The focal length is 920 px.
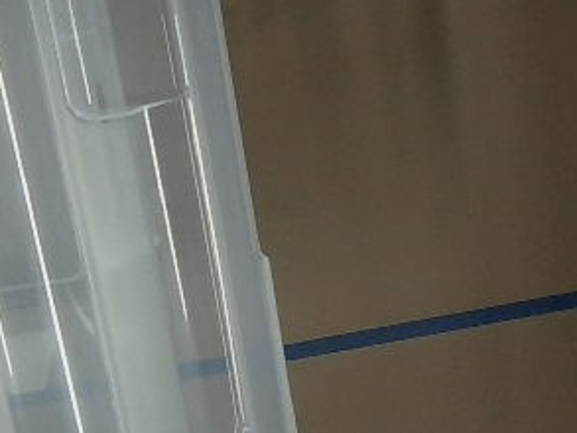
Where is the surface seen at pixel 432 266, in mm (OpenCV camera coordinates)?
(79, 27, 515)

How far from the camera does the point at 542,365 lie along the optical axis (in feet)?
1.769

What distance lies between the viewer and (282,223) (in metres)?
0.501

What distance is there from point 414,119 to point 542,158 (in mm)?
73

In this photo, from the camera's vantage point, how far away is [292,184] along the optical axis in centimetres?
49.4

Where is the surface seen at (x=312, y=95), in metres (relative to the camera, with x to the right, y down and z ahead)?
(0.012, -0.064, 0.481)

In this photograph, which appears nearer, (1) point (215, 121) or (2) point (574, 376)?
(1) point (215, 121)

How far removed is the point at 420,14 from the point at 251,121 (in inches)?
4.06

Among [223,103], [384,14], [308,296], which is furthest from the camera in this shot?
[308,296]

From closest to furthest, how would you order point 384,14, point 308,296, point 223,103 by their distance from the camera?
1. point 223,103
2. point 384,14
3. point 308,296

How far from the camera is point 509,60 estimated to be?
485 mm

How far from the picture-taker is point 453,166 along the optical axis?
0.499 metres

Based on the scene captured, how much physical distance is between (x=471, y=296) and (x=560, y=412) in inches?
3.61

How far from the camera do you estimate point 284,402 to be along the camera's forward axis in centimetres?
32.1

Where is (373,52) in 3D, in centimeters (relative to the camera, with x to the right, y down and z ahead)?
(4.4, -8.6, 47.7)

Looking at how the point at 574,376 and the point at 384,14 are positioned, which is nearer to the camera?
the point at 384,14

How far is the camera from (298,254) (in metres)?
0.507

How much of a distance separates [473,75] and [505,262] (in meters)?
0.107

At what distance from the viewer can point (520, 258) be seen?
519 mm

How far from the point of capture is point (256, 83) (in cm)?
47.7

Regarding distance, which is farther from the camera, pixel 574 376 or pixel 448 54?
pixel 574 376

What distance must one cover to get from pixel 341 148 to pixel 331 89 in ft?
0.106
